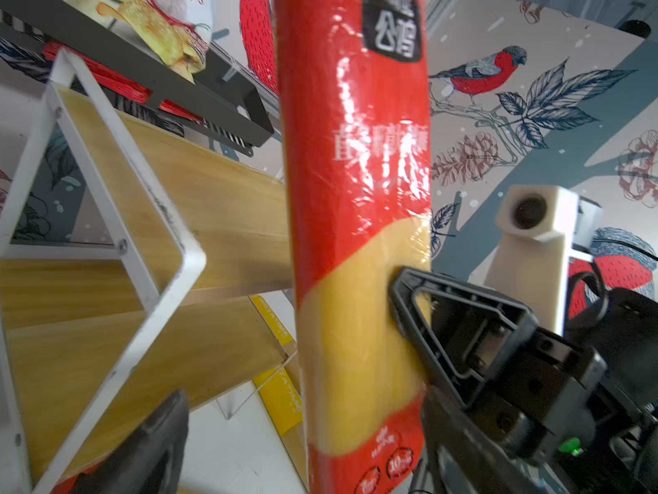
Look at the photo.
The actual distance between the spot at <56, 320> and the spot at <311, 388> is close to 25.7 centimetres.
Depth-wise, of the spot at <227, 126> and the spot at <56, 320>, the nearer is the spot at <56, 320>.
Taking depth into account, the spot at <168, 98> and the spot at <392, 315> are 36.1 centimetres apart.
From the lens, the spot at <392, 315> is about 15.4 centimetres away.
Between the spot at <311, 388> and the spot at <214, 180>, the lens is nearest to the spot at <311, 388>.
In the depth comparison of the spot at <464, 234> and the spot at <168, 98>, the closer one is the spot at <168, 98>.
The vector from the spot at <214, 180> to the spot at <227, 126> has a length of 19.7 centimetres.
